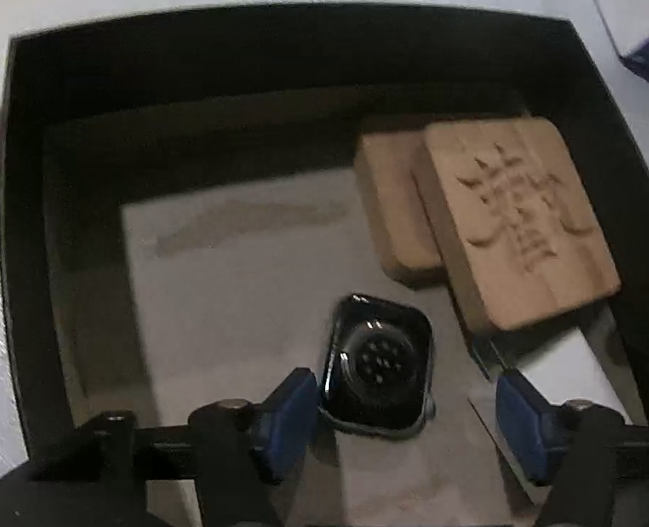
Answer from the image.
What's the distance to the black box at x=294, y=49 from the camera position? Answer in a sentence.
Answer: The black box at x=294, y=49 is at a depth of 16.4 centimetres.
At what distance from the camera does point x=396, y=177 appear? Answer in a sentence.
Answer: In camera coordinates, point x=396, y=177 has a depth of 19.3 centimetres.
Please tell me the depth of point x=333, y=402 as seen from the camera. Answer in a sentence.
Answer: From the viewpoint of this photo, point x=333, y=402 is 17.0 centimetres away.
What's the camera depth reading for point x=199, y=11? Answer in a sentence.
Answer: From where the picture was taken, point x=199, y=11 is about 13.6 centimetres away.
